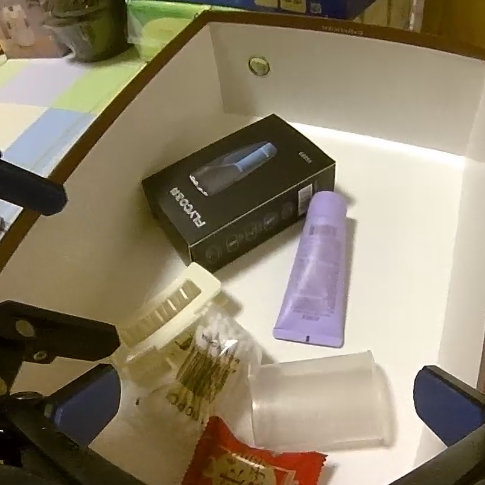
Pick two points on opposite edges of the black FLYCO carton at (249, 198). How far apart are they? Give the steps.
Physical size ≈ 8.9 cm
Edge pixels: (216, 141), (272, 236)
Size in the image = √((272 - 216)² + (236 - 141)²) = 110 px
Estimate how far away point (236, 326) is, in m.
0.269
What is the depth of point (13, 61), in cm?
59.8
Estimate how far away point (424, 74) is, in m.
0.330
